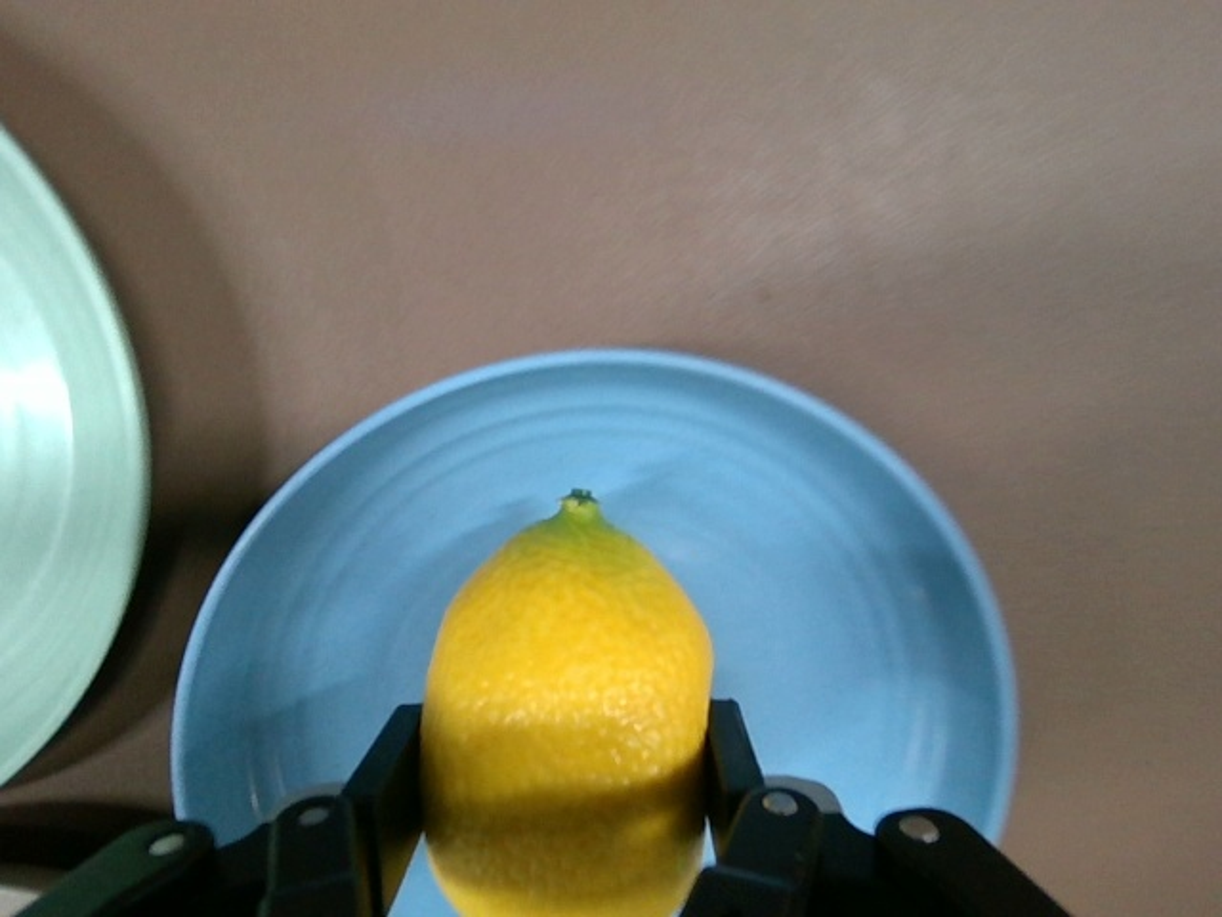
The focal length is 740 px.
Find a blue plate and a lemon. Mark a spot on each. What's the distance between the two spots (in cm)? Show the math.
Blue plate: pixel (837, 587), depth ≈ 18.4 cm
Lemon: pixel (569, 669), depth ≈ 12.3 cm
Offset in the image plane ≈ 6.3 cm
Depth offset = 18.4 − 12.3 = 6.1 cm
Total distance = √(offset in the image plane² + depth offset²) = √(6.3² + 6.1²) = 8.8 cm
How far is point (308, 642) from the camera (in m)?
0.173
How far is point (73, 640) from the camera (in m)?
0.162
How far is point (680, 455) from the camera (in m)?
0.176
